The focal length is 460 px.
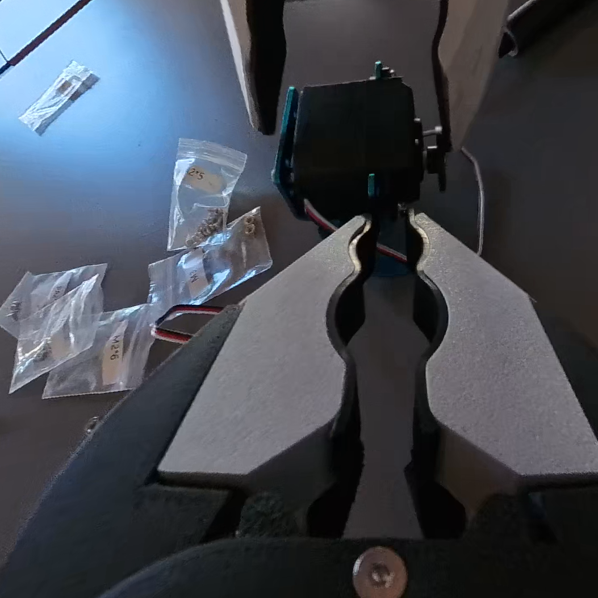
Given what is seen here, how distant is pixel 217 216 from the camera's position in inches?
9.58

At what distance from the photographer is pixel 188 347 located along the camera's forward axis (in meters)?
0.093

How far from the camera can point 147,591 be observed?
5.7cm

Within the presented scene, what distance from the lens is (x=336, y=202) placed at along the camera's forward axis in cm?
14.8

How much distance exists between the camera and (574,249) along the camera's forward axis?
0.483ft

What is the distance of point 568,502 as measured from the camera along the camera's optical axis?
0.188 feet

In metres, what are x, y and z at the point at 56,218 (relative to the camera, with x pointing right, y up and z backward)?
(-0.144, 0.053, -0.318)

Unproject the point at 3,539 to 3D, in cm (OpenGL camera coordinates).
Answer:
(-11.6, -9.7, -22.9)

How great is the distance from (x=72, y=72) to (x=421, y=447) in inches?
16.92

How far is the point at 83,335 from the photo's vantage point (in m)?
0.247

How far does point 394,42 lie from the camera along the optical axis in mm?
235

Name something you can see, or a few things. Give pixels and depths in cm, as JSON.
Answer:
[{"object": "black servo", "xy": [357, 143], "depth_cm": 13.8}]
